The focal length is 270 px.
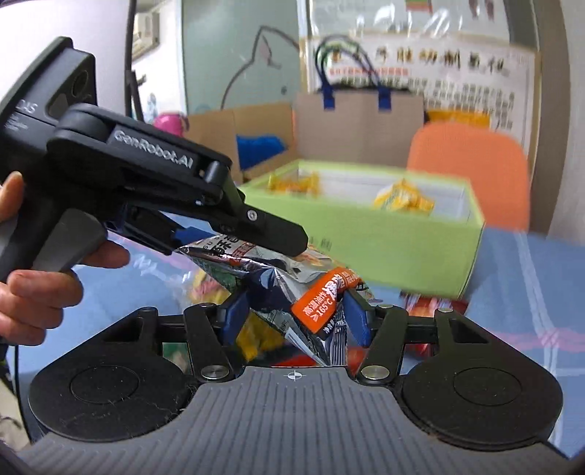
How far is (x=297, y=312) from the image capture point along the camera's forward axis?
4.63 inches

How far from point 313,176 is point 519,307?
0.361 meters

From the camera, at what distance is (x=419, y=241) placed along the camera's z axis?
24.2cm

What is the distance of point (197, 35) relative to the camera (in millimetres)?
1227

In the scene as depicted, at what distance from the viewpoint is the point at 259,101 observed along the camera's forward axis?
1.242 metres

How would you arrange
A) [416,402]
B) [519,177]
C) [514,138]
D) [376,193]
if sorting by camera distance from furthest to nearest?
[514,138]
[519,177]
[376,193]
[416,402]

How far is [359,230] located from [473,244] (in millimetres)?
115

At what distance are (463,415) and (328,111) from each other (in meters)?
0.888

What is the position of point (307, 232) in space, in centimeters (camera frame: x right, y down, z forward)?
(0.9, 0.1, 30.4)

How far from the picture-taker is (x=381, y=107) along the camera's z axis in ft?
2.428

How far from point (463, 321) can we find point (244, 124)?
0.990m

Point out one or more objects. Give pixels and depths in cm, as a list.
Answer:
- green box [384, 249]: 26.5 cm

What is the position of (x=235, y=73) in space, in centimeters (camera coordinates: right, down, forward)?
(-33.8, -83.3, 123.6)

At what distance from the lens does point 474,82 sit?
0.705 meters

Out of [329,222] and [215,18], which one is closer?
[329,222]

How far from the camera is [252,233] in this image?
152mm

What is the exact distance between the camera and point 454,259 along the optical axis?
0.230 m

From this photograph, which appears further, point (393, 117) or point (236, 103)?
point (236, 103)
